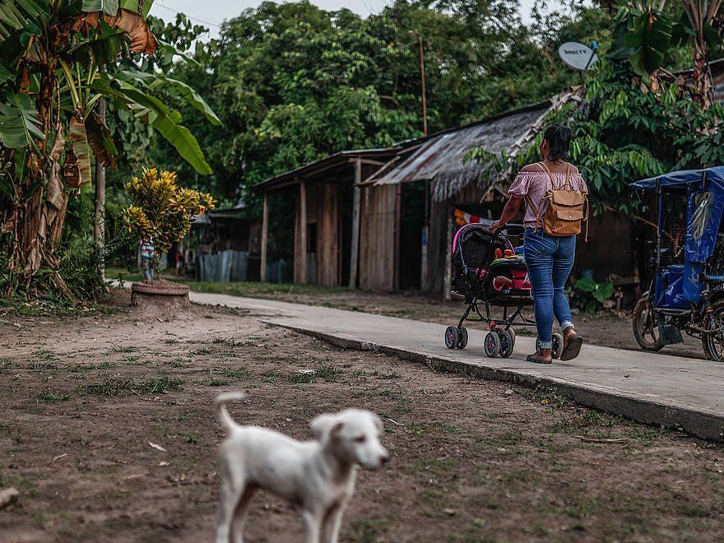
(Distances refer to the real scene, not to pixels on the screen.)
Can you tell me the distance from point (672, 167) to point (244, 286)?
1147cm

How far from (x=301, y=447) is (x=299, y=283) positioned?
2200 centimetres

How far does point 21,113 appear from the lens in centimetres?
984

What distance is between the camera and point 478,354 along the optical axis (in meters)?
7.41

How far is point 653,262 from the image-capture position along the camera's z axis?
29.1 feet

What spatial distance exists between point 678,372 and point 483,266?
1.94m

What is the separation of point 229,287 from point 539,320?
14.7m

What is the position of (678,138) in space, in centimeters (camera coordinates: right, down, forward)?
(515, -216, 1297)

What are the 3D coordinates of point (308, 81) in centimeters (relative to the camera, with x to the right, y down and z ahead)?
(-161, -578, 2459)

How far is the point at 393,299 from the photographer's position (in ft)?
57.5

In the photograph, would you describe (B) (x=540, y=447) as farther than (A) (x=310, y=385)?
No

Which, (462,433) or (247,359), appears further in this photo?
(247,359)

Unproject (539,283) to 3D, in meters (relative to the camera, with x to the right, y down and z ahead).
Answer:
(1.45, 0.10, 6.52)

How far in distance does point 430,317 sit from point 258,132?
13471 millimetres

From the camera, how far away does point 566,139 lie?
6559 mm

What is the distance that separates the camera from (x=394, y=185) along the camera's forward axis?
19970mm

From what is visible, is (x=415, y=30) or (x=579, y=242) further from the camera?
(x=415, y=30)

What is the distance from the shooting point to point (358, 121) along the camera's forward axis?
2366cm

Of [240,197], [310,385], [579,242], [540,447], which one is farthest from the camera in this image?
[240,197]

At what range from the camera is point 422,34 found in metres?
26.4

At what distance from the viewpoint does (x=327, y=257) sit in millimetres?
23361

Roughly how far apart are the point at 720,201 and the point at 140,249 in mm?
8454

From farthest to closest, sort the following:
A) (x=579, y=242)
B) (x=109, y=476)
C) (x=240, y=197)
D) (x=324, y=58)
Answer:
1. (x=240, y=197)
2. (x=324, y=58)
3. (x=579, y=242)
4. (x=109, y=476)
